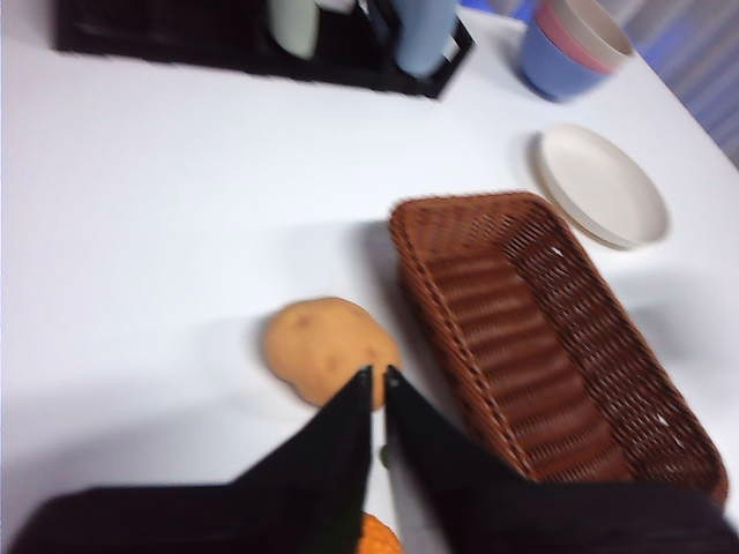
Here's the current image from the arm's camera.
Input: Need depth of the basket at pixel column 543, row 346 from the camera. I need it in m. No need to be exact. Return JSON.
Output: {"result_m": 0.46}
Input: At what distance from the camera does the point at column 590, row 185 appear? I need it in m. No need to be exact. Return JSON.
Output: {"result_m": 0.68}
Input: In terms of distance from the camera, by what margin does the white plate at pixel column 602, row 186 exceed the potato at pixel column 329, row 351? I need it in m. No need to be exact. Return JSON.
Output: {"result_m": 0.38}
Input: Say whether the point at column 505, row 224 sits closer to the lens than the point at column 163, row 233 does. Return JSON.
Output: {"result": false}
Input: Is the distance from the camera to the point at column 649, row 259 smaller than the distance from the camera to the point at column 318, row 202? Return JSON.
Output: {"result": false}
